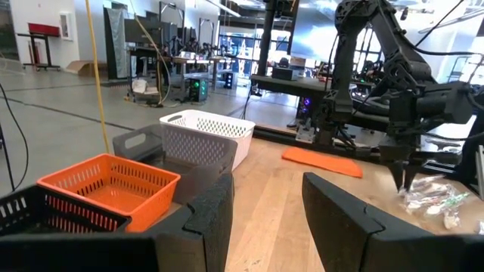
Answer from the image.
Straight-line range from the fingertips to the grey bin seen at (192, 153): 17.0 inches.
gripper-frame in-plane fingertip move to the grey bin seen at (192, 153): Left by 4.8 inches; down by 6.1 inches.
